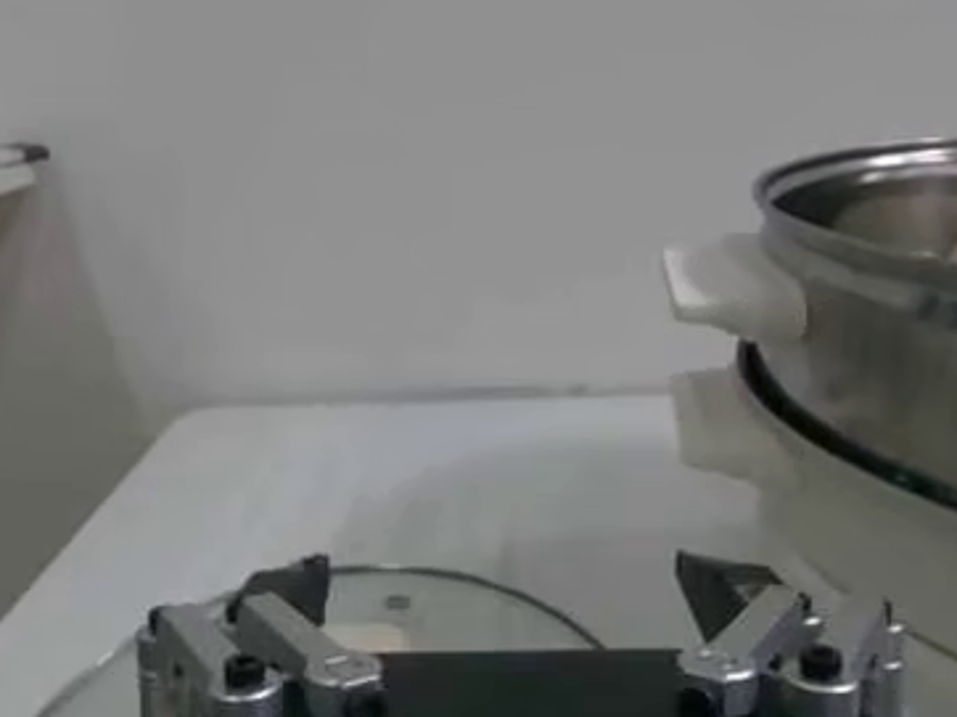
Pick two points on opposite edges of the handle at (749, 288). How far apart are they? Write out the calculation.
Real span ~ 4.7 cm
Endpoints: (670, 288), (802, 288)
Span in pixels = 802 - 670 = 132 px
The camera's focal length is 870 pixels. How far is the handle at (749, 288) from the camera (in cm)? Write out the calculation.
Distance = focal length * real span / span in pixels = 870 * 4.7 / 132 = 31.0 cm
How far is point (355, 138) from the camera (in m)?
0.659
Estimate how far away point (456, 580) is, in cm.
47.8
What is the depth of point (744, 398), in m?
0.350
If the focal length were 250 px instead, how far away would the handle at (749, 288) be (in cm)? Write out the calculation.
Distance = focal length * real span / span in pixels = 250 * 4.7 / 132 = 8.9 cm
